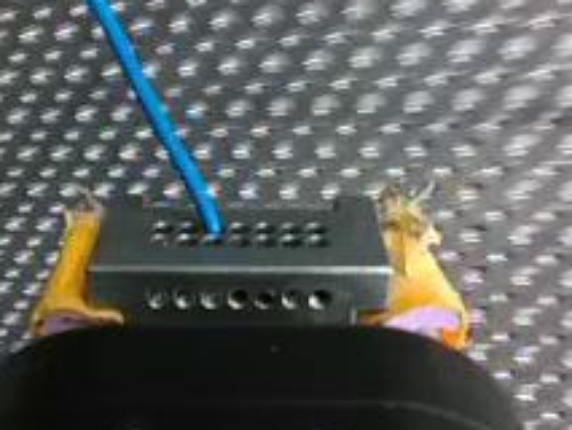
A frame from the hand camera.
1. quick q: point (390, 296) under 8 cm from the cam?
No.
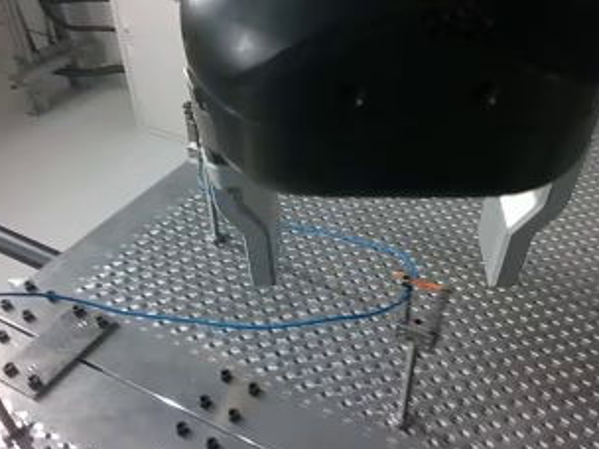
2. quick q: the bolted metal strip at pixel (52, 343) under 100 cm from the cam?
Yes.
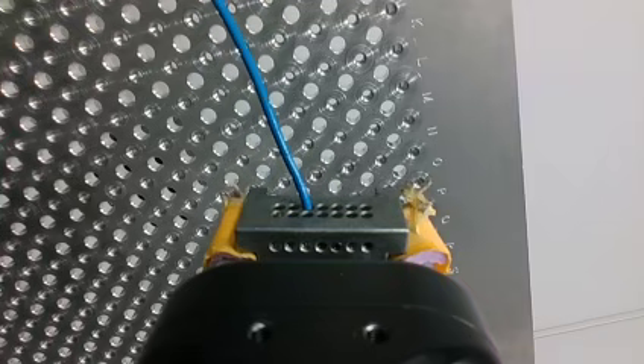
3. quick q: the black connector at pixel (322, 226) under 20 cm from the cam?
Yes.
